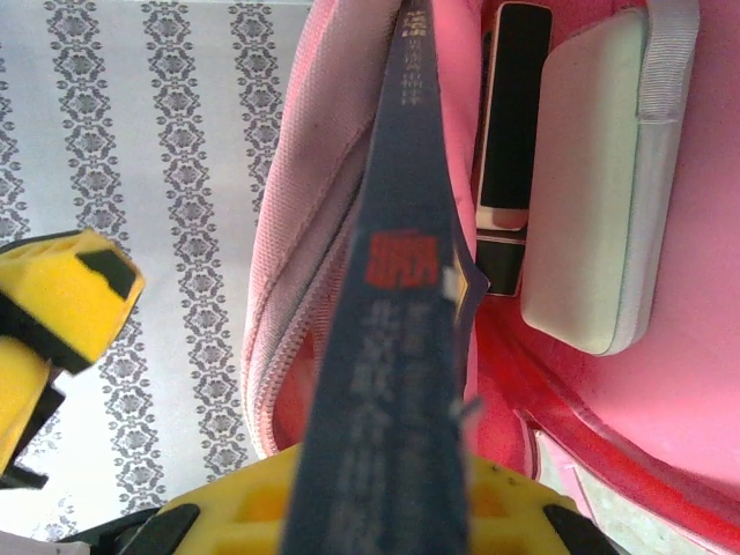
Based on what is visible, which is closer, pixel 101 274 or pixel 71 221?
pixel 101 274

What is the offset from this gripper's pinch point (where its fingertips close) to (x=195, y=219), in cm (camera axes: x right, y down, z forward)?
(-29.4, -13.3, 65.6)

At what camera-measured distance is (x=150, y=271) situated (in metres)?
0.727

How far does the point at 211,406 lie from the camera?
2.492ft

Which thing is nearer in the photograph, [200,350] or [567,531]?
[567,531]

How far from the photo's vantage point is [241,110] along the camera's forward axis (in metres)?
0.763

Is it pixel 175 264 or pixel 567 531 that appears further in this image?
pixel 175 264

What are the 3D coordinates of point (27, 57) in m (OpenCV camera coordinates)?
(-0.520, -0.332, 0.675)

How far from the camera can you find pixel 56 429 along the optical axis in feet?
2.272

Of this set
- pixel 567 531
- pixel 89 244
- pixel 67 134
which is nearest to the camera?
pixel 567 531

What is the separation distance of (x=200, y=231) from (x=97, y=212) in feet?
0.511

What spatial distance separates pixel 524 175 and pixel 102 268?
0.214 meters

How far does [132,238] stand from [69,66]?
27.9cm

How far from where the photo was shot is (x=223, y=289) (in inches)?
30.00

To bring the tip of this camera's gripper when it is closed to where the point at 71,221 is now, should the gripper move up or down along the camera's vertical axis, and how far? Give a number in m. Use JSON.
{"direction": "up", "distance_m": 0.123}

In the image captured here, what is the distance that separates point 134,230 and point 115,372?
0.229 metres

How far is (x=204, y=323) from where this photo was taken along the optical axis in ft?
2.470

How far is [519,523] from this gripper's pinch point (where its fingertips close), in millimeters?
39

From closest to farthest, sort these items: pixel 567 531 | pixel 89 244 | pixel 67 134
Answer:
pixel 567 531, pixel 89 244, pixel 67 134

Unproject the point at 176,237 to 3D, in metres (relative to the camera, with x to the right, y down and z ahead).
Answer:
(-0.322, -0.065, 0.741)

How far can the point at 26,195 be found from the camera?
0.679m

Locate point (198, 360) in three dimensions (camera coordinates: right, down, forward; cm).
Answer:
(-29.0, 13.8, 75.2)

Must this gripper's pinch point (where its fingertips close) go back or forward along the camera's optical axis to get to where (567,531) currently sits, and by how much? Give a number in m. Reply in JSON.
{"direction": "back", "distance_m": 0.037}

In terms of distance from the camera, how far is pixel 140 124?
0.722m

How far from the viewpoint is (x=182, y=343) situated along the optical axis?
29.28 inches

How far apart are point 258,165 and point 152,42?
25.3 cm

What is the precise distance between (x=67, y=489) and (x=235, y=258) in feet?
1.454
